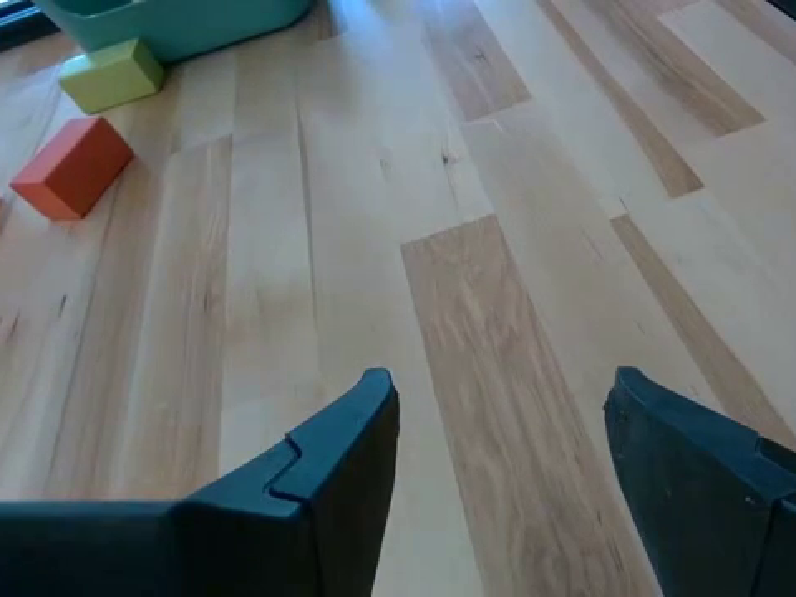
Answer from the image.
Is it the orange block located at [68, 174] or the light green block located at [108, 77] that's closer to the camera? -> orange block
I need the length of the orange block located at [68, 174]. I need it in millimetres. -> 67
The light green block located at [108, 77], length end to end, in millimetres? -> 68
